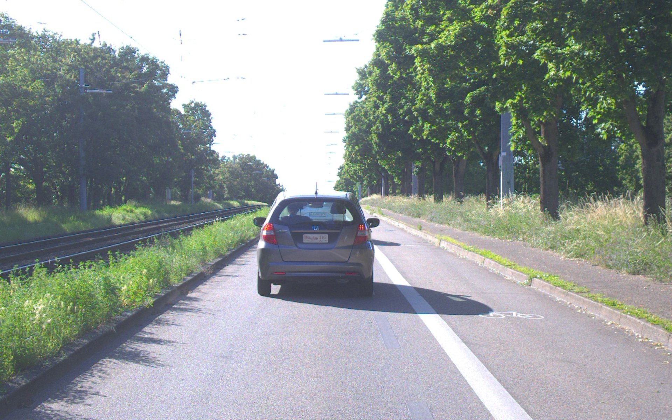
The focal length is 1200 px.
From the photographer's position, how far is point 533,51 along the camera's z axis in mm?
24455

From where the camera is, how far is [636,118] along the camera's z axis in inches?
949

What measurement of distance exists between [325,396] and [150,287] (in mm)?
5528

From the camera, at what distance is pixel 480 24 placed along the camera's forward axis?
30543 millimetres

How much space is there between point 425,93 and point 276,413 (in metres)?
51.7

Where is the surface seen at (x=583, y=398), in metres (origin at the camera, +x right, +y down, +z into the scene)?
(1.88, 1.44, 9.04)

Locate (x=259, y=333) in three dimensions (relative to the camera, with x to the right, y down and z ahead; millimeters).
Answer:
(-792, 1354, 12859)

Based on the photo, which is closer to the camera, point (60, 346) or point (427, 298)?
point (60, 346)

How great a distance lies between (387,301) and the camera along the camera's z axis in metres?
16.4

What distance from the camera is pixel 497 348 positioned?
1178 cm

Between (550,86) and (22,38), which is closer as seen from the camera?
(550,86)

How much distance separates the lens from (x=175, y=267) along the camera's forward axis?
16.9 metres

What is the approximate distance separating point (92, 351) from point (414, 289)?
8.89 meters

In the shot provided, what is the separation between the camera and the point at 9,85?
61.5 meters

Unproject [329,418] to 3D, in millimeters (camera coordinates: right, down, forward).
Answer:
(-30, 1426, 8115)

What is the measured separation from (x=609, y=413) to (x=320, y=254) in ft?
25.9

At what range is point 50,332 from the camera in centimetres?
1022

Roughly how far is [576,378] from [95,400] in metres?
4.01

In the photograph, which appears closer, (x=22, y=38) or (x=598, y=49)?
(x=598, y=49)

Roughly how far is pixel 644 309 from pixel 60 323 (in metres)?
7.18

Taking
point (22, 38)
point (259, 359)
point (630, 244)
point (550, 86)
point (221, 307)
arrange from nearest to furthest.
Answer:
point (259, 359), point (221, 307), point (630, 244), point (550, 86), point (22, 38)

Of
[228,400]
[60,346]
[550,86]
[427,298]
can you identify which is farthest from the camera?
[550,86]

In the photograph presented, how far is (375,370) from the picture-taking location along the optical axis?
1024 cm
